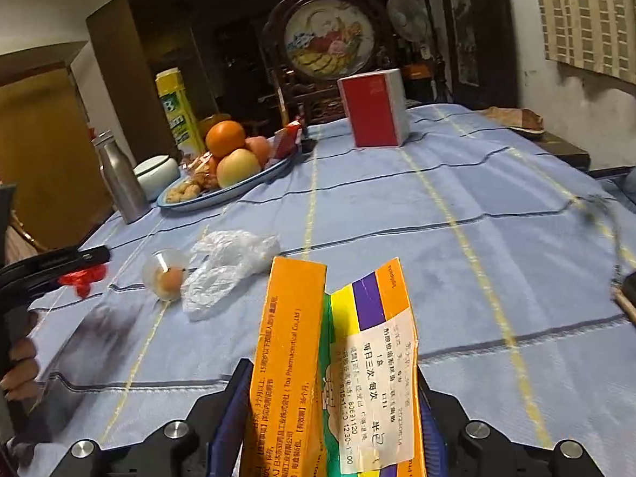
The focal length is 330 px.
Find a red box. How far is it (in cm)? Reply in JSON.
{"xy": [373, 98], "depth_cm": 52.4}
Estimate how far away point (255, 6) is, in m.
3.557
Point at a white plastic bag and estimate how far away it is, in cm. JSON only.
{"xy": [235, 254], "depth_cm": 32.0}
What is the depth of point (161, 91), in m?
0.629
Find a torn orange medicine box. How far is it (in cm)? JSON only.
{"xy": [283, 425], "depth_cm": 9.4}
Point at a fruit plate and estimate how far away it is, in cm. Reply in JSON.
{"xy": [280, 169], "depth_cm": 57.7}
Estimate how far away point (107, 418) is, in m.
0.221
